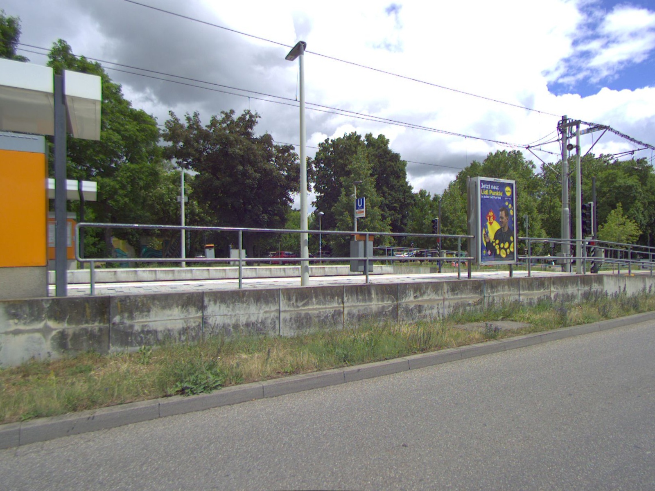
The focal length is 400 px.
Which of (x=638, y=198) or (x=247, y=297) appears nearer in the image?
(x=247, y=297)

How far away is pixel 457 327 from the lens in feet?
22.7

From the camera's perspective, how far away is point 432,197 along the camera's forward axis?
43.5 metres

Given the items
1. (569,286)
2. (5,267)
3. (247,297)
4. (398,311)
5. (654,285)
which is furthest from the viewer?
(654,285)

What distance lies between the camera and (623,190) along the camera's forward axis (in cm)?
5632

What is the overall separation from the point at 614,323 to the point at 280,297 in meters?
6.83

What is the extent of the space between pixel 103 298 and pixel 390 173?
36.8 m

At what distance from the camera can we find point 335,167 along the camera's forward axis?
38381 mm

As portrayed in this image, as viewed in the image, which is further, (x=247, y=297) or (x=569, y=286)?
(x=569, y=286)

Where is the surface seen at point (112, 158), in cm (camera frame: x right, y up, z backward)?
(-1236, 478, -2287)

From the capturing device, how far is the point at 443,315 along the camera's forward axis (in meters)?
8.22

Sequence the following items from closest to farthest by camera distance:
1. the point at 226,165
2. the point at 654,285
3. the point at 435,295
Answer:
the point at 435,295 → the point at 654,285 → the point at 226,165

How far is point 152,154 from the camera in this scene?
25.2m

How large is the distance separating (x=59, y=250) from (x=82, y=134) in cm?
263

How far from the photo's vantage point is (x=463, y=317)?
8048mm

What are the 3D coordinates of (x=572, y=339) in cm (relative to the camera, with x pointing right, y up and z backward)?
(411, -152, -685)

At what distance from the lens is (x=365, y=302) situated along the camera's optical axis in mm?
7221

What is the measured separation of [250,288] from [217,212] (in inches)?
768

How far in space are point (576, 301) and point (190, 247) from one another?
2983 cm

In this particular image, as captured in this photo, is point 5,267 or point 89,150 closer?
point 5,267

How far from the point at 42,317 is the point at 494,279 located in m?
8.29

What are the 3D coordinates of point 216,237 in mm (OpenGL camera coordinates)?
(-7022, 516, -25334)

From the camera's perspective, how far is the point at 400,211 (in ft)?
121
